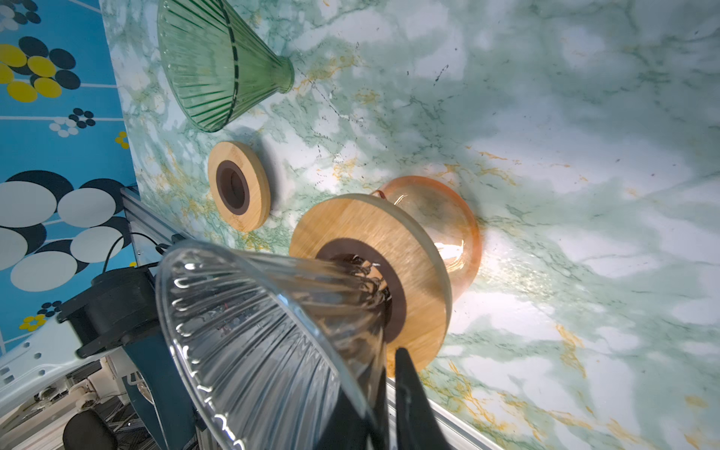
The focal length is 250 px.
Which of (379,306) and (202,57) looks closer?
(379,306)

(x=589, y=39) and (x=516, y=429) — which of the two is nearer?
(x=589, y=39)

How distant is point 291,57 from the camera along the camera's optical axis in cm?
23.7

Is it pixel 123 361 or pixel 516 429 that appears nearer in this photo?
pixel 516 429

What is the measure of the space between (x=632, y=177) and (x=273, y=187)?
0.313 m

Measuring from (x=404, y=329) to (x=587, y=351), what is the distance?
152 mm

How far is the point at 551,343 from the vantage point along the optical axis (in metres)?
0.192

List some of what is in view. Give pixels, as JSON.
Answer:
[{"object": "green glass dripper", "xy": [210, 66]}]

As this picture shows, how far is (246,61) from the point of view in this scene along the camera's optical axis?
0.173 metres

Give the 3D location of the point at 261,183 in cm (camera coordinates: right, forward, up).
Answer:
(-12.9, 27.1, 3.6)

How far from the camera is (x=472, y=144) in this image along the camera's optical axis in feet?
0.597

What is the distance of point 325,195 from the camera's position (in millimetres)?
262

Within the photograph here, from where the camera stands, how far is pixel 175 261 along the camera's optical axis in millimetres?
89

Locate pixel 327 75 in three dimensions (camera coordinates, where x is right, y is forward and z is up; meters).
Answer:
(-0.048, 0.224, 0.120)

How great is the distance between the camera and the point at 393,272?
0.121 m

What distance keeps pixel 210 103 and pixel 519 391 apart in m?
0.350

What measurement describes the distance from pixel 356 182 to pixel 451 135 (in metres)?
0.094

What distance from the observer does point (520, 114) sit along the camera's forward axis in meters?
0.164
